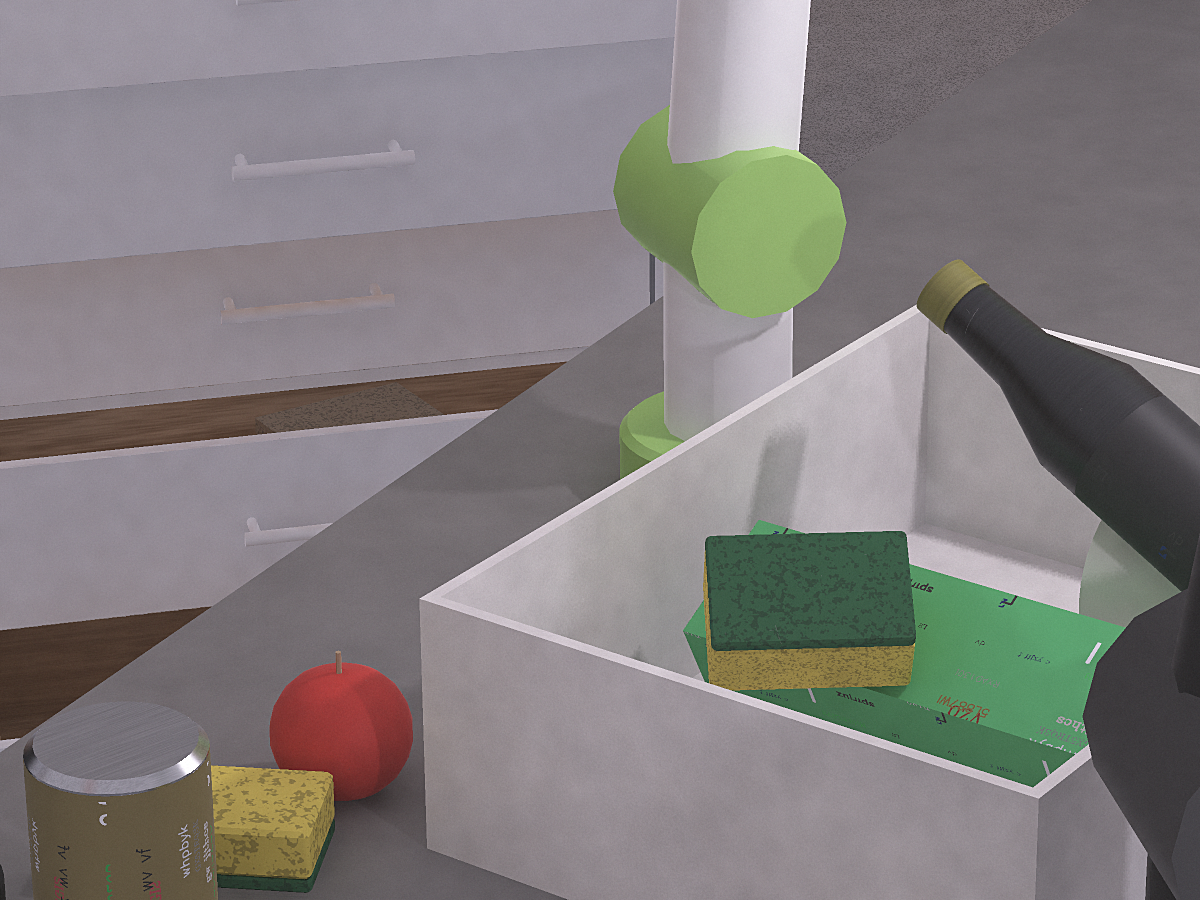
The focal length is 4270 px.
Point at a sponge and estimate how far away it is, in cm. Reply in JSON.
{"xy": [808, 610], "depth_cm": 179.8}
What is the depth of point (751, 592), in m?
1.803
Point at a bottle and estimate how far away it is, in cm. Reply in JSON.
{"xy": [1084, 420], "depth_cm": 188.5}
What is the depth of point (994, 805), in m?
1.640
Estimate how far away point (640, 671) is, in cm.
172.7
